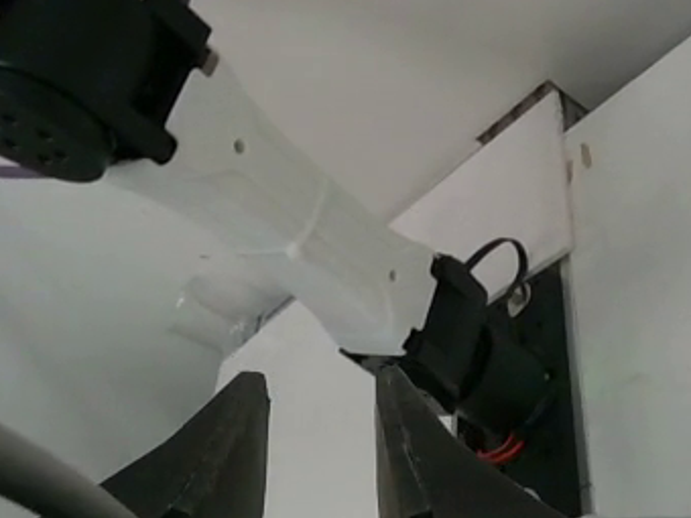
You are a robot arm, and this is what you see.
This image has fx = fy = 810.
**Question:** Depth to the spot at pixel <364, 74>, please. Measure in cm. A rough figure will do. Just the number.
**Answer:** 74

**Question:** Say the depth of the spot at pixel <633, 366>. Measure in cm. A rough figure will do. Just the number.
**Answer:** 49

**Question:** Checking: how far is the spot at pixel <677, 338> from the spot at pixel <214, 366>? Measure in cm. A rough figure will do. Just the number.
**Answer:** 84

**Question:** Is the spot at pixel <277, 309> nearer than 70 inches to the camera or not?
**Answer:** Yep

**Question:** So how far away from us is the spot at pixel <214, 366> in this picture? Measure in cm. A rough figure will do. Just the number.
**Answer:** 121

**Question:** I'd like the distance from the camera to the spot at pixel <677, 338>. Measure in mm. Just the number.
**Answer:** 469

